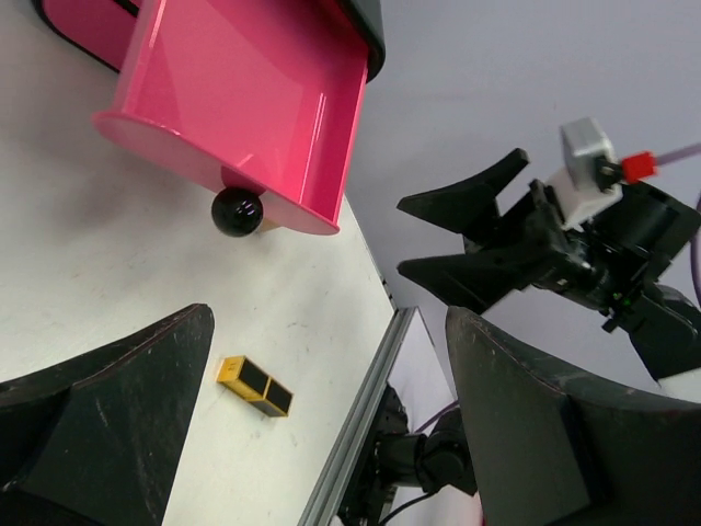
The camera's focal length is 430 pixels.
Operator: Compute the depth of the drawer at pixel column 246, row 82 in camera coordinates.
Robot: That's 282 mm.
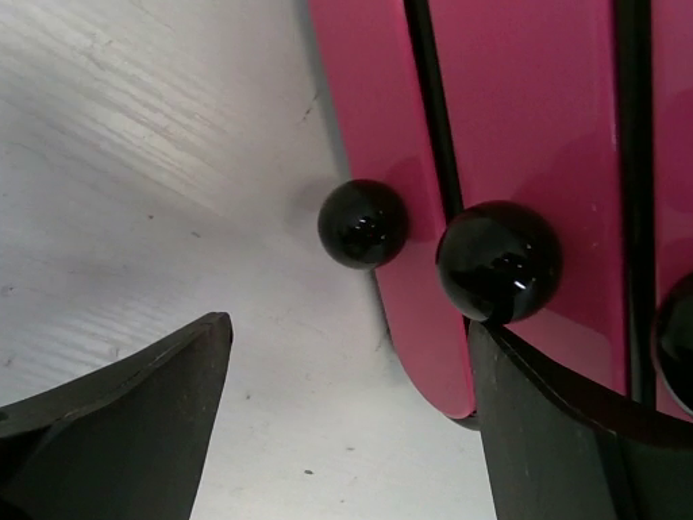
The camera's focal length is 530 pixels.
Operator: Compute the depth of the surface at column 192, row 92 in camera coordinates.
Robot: That's 173 mm.
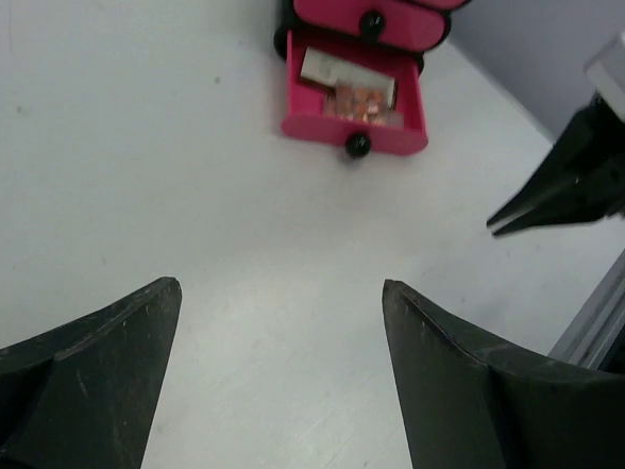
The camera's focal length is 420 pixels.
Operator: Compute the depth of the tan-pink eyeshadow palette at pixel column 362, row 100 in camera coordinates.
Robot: That's 513 mm.
